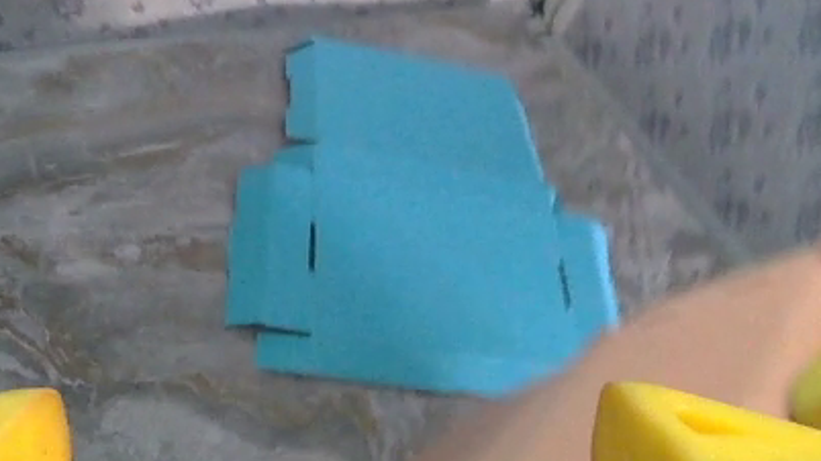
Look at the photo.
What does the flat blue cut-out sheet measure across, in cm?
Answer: 29.5 cm
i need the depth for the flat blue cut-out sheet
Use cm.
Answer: 57.8 cm
